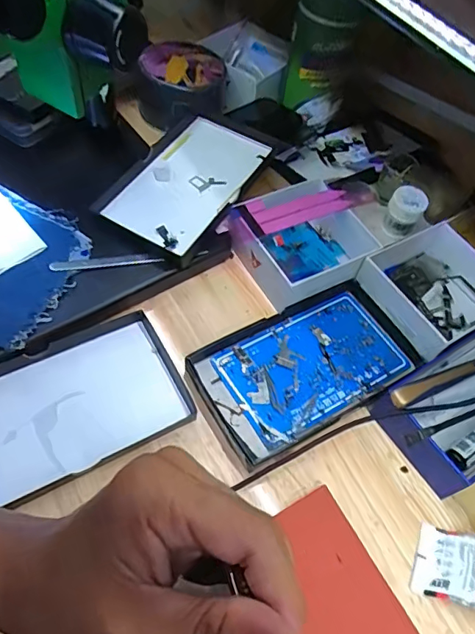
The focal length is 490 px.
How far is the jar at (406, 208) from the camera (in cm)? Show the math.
Edge pixels: (416, 187), (395, 236)
Physical span across the line of sight: about 5.4 cm
Span in pixels = sqrt((416 - 395)^2 + (236 - 187)^2) = 53 px
Distance from the camera = focal length * physical span / span in pixels = 490 * 5.4 / 53 = 49.9 cm
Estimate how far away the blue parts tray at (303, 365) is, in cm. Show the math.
Edge pixels: (210, 418), (385, 314)
Physical span across the line of sight: about 16.6 cm
Span in pixels = sqrt((385 - 210)^2 + (418 - 314)^2) = 204 px
Distance from the camera = focal length * physical span / span in pixels = 490 * 16.6 / 204 = 39.9 cm
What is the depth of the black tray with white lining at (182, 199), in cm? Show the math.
Edge pixels: (227, 125), (138, 237)
Physical span across the line of sight: about 13.4 cm
Span in pixels = sqrt((227 - 138)^2 + (237 - 125)^2) = 143 px
Distance from the camera = focal length * physical span / span in pixels = 490 * 13.4 / 143 = 45.9 cm
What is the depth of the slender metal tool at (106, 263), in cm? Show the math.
Edge pixels: (49, 268), (162, 258)
Physical span across the line of sight: about 9.6 cm
Span in pixels = sqrt((162 - 49)^2 + (268 - 258)^2) = 113 px
Distance from the camera = focal length * physical span / span in pixels = 490 * 9.6 / 113 = 41.6 cm
